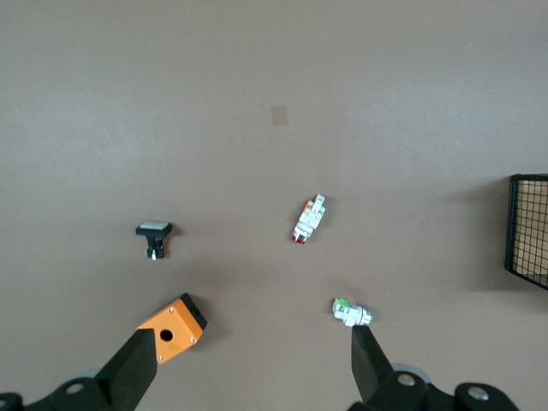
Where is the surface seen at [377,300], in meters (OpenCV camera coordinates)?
(0.171, 0.156, 0.562)

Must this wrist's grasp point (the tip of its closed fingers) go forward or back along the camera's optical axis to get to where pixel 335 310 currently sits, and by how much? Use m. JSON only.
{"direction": "forward", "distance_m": 0.379}

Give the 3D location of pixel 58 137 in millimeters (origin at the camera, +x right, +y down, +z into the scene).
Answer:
(-375, -124, 566)

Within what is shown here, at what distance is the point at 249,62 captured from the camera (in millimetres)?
527

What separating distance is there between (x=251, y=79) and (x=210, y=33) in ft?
0.318

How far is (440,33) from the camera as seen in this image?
1.647 feet

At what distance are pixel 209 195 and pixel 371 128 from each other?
0.286 metres

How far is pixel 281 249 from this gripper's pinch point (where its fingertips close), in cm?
39.9

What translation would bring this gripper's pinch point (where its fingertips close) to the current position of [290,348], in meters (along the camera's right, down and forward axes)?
(0.035, 0.183, 0.420)

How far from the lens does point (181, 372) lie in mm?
607

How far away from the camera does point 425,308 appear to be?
1.829ft

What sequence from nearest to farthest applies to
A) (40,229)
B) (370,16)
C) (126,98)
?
(370,16), (126,98), (40,229)

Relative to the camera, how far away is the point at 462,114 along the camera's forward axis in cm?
51.4

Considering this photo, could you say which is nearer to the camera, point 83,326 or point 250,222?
point 250,222

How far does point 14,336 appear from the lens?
2.038ft

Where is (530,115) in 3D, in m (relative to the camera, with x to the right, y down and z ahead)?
(0.391, -0.145, 0.507)

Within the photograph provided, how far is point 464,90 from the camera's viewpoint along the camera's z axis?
51.0cm

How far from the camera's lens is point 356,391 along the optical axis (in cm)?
58.7

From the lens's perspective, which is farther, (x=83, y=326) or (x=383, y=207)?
(x=83, y=326)

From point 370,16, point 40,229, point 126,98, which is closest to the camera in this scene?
point 370,16

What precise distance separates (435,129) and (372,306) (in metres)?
0.308

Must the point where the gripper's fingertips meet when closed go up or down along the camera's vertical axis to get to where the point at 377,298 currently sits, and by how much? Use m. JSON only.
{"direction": "down", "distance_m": 0.089}

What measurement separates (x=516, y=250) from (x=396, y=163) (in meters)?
0.233

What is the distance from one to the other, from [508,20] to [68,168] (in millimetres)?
742

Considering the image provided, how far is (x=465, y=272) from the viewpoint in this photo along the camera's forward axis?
54.5 centimetres

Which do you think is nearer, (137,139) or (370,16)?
(370,16)

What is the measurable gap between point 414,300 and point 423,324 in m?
0.044
